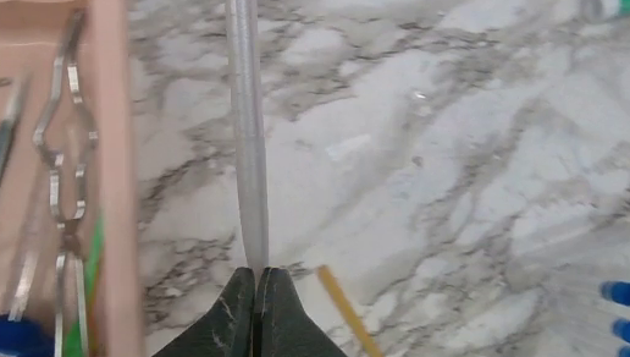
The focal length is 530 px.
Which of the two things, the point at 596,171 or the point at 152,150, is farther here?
the point at 596,171

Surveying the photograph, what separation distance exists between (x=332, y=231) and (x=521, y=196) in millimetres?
138

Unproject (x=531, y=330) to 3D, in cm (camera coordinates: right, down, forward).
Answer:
(15.4, 10.9, 37.7)

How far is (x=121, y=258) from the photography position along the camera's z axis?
0.193 m

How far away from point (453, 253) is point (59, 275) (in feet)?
0.845

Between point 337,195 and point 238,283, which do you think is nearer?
point 238,283

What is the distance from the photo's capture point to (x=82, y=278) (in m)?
0.312

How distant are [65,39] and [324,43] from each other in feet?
0.534

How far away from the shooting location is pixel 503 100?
0.381m

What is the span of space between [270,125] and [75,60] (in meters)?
0.128

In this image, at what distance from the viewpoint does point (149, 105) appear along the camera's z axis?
1.114 ft

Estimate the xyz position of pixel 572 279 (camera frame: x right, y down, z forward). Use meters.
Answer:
(0.184, 0.073, 0.384)

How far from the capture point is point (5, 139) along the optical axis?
0.316 metres

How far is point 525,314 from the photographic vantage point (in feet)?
1.235

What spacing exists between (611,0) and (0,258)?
17.25 inches

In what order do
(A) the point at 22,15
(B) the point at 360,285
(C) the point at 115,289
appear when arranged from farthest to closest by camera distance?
(B) the point at 360,285 → (A) the point at 22,15 → (C) the point at 115,289

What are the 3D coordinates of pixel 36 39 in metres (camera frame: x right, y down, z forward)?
(-0.172, -0.085, 0.322)

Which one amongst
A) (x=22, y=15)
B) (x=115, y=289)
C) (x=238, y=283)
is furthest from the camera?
(x=22, y=15)

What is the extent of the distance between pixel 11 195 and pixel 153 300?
11.0cm

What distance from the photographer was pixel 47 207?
1.048ft

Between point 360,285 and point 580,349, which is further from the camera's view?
point 580,349

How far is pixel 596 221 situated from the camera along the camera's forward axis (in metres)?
0.389

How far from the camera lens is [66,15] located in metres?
0.304
